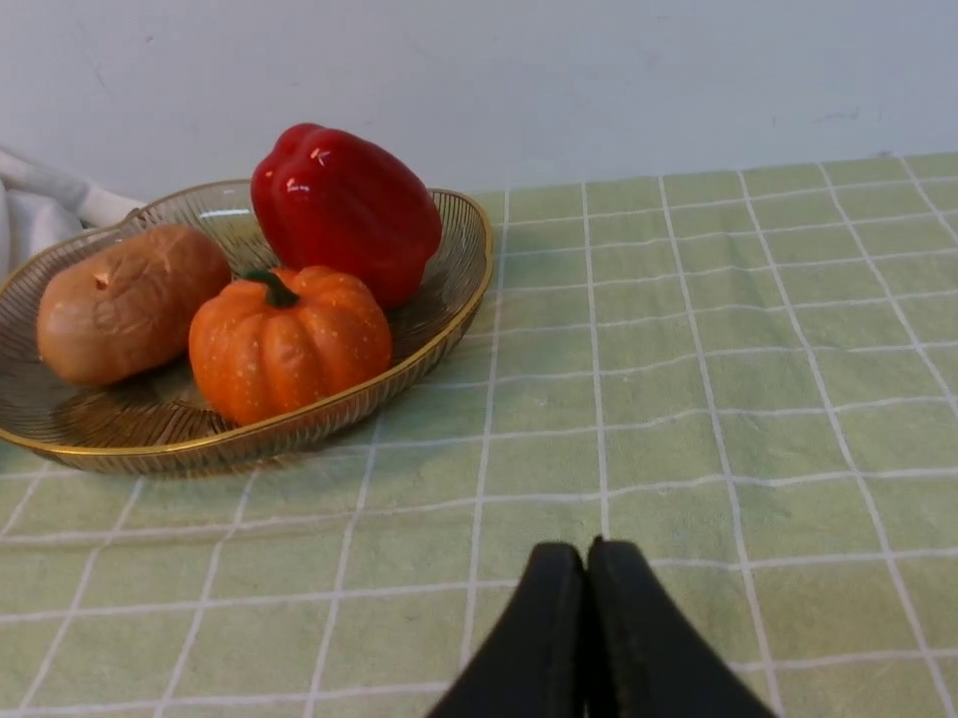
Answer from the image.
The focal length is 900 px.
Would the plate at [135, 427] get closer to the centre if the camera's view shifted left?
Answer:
Yes
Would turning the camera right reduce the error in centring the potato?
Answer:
No
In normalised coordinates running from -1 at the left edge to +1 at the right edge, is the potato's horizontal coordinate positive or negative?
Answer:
Negative
